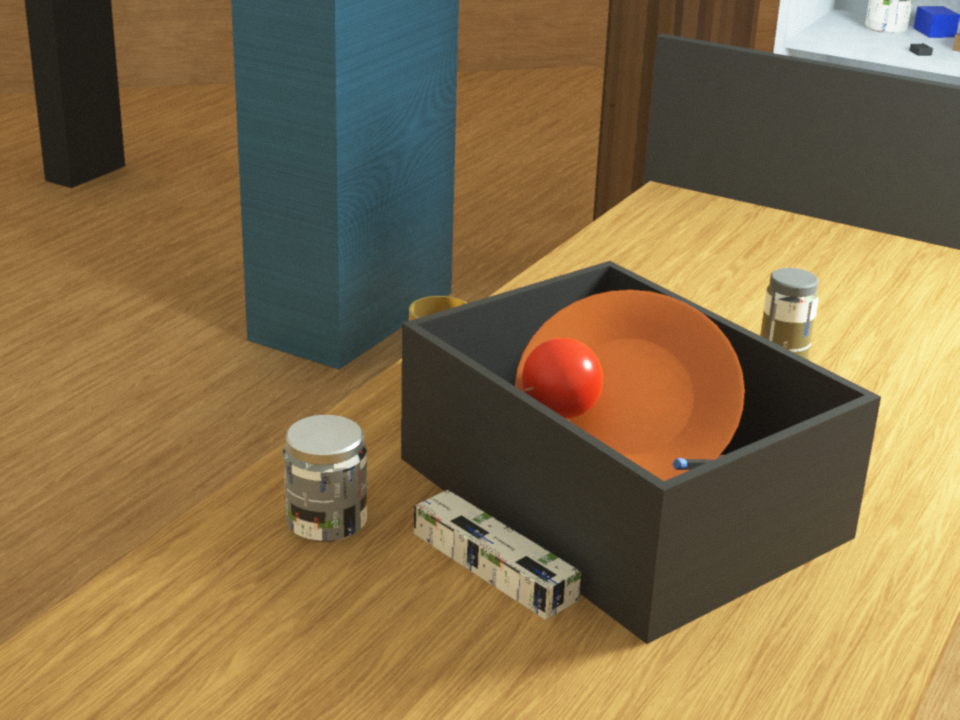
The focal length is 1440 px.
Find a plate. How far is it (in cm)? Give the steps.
Position in the image: (653, 377)
Edges: (554, 315), (735, 430)
Apparent span = √((735 - 554)² + (430 - 315)²) = 214 px
Actual span ≈ 22.8 cm
Depth = focal length × actual span / apparent span = 1440 × 22.8 / 214 = 153.4 cm
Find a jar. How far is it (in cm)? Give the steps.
Position in the image: (325, 478)
Edges: (325, 415), (325, 541)
Apparent span = 541 - 415 = 126 px
Actual span ≈ 12.8 cm
Depth = focal length × actual span / apparent span = 1440 × 12.8 / 126 = 146.3 cm
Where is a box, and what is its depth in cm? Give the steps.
Position in the image: (497, 554)
Edges: (481, 576), (511, 529)
Apparent span = √((511 - 481)² + (576 - 529)²) = 56 px
Actual span ≈ 5.5 cm
Depth = focal length × actual span / apparent span = 1440 × 5.5 / 56 = 141.4 cm
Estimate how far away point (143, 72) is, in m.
4.78
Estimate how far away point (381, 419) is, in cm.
169.3
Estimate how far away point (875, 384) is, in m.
1.81
